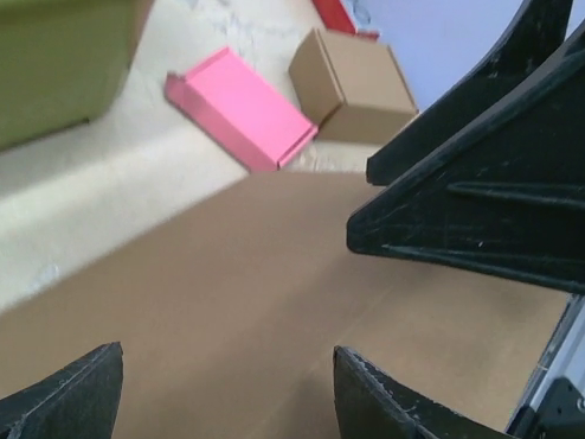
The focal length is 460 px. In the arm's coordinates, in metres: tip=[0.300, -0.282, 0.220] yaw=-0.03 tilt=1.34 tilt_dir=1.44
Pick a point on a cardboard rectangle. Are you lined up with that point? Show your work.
Cardboard rectangle: at (237, 108)
Spot straight below the gripper: (195, 381)
Offset right in the picture ≈ 0.067 m
Offset up in the picture ≈ 0.307 m
Picture right, in the arm's axes = (cos(yaw), sin(yaw)) = (cos(-0.03), sin(-0.03)) = (1.000, -0.030)
Picture up, in the arm's axes = (-sin(yaw), cos(yaw)) = (0.030, 1.000)
Move = offset right · picture right + offset up · picture up = 0.067 · (1.000, -0.030) + 0.307 · (0.030, 1.000) = (0.076, 0.305) m
Target = tip + move = (0.300, -0.282) + (0.076, 0.305) = (0.376, 0.023) m
Length of the move = √(0.076² + 0.305²) = 0.314 m
Lined up (within 0.02 m)? 0.314 ≥ 0.02, so no
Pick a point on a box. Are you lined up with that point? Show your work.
Box: at (347, 80)
Spot straight below the gripper: (195, 381)
Offset right in the picture ≈ 0.177 m
Offset up in the picture ≈ 0.361 m
Picture right, in the arm's axes = (cos(yaw), sin(yaw)) = (cos(-0.03), sin(-0.03)) = (1.000, -0.030)
Picture up, in the arm's axes = (-sin(yaw), cos(yaw)) = (0.030, 1.000)
Move = offset right · picture right + offset up · picture up = 0.177 · (1.000, -0.030) + 0.361 · (0.030, 1.000) = (0.188, 0.356) m
Target = tip + move = (0.300, -0.282) + (0.188, 0.356) = (0.488, 0.074) m
Length of the move = √(0.188² + 0.356²) = 0.403 m
Lined up (within 0.02 m)? 0.403 ≥ 0.02, so no
